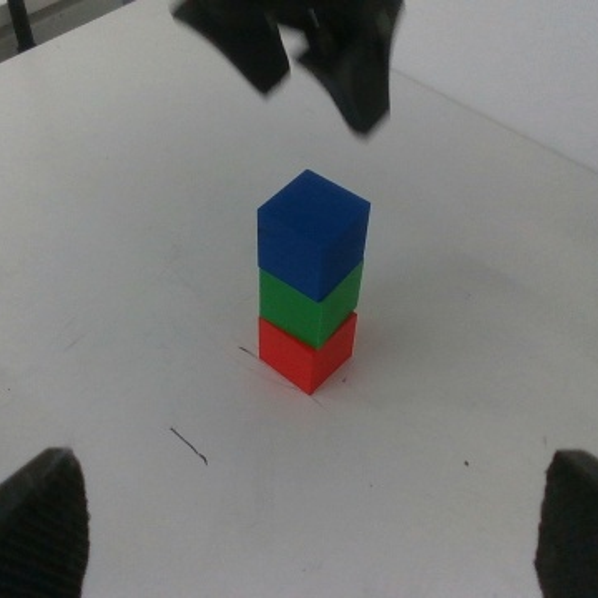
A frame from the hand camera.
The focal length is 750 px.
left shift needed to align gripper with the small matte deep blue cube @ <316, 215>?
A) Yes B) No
B
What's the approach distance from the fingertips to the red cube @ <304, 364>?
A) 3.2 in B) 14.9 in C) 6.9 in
B
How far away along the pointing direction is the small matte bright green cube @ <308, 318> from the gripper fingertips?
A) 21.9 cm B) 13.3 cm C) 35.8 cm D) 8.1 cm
C
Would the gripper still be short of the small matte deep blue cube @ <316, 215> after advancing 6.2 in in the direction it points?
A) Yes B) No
A
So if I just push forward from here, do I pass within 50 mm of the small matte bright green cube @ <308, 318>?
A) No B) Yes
A
